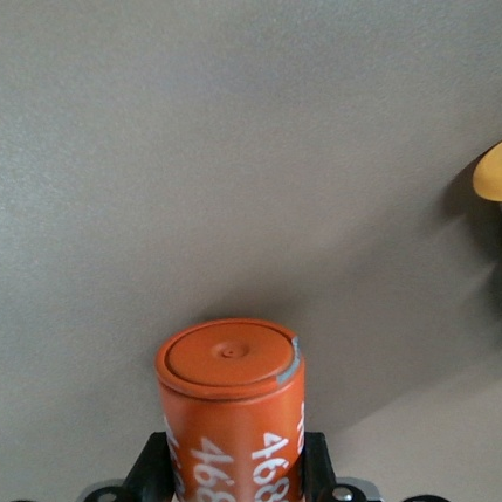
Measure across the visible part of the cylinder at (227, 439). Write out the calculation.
Real span ≈ 4.0 cm
Endpoints: (167, 439), (303, 439)
Span in pixels = 303 − 167 = 136 px
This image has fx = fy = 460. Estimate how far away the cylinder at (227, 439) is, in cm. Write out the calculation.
Distance = focal length × real span ÷ span in pixels = 460 × 4.0 ÷ 136 = 13.5 cm
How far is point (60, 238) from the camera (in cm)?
14.2
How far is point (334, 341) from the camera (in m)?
0.164
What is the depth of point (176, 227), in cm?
14.4
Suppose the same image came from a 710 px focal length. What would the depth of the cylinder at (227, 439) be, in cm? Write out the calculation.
Distance = focal length × real span ÷ span in pixels = 710 × 4.0 ÷ 136 = 20.9 cm
